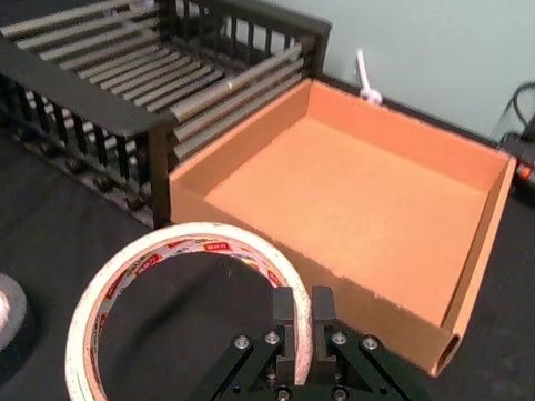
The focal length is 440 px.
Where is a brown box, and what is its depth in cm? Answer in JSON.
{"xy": [381, 203], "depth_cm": 35.2}
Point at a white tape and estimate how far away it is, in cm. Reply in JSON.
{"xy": [199, 237], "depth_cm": 19.1}
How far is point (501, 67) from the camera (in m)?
0.43
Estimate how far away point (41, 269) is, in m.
0.27
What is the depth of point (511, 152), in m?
0.37
